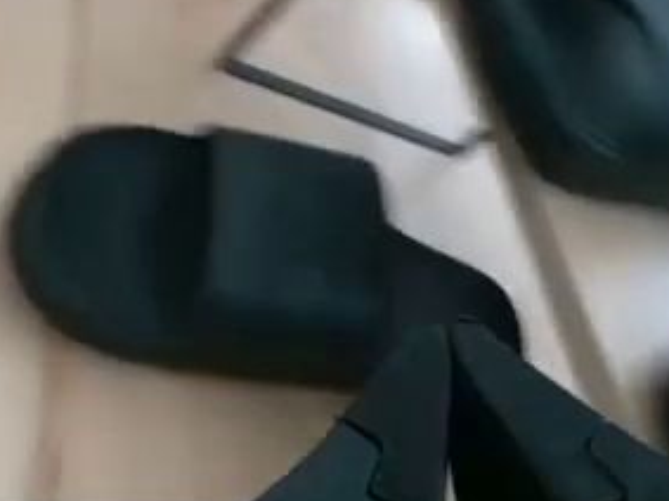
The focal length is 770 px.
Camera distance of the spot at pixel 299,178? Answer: 29.6 cm
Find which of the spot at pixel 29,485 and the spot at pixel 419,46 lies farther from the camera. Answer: the spot at pixel 419,46
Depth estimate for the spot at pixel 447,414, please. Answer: 7.6 cm
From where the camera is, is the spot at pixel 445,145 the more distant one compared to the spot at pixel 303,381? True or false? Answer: true
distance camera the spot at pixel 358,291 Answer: 28.4 cm
